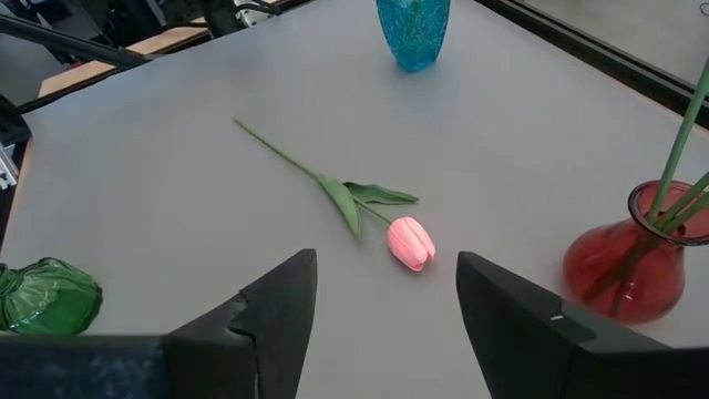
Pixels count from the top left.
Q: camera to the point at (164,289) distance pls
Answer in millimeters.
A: about 344 millimeters
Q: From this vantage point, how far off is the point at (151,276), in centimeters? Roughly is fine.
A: about 36 centimeters
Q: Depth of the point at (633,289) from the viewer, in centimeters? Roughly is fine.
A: about 23 centimeters
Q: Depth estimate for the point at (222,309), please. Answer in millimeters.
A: about 67 millimeters
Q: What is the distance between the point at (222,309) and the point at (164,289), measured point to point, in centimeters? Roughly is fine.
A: about 33 centimeters
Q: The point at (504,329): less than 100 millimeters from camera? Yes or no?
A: yes
